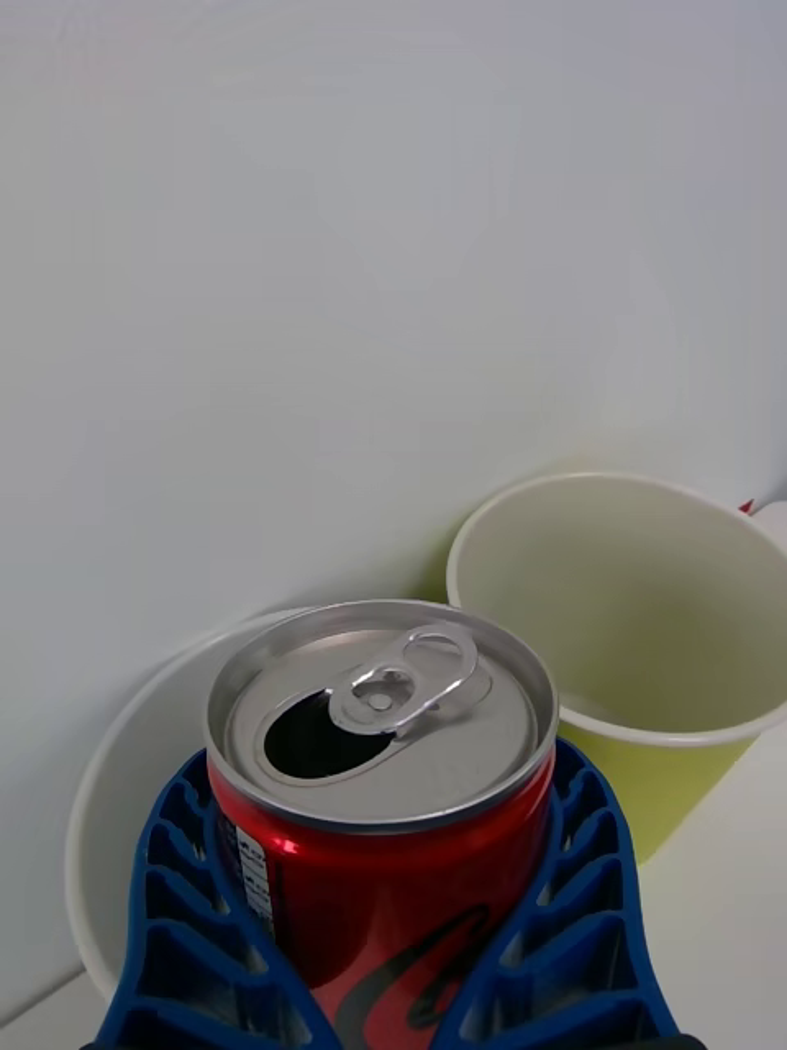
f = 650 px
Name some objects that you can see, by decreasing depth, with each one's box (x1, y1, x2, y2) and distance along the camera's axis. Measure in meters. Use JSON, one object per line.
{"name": "yellow-green paper cup", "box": [448, 472, 787, 861], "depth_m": 0.464}
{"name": "white bowl", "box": [66, 610, 298, 999], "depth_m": 0.335}

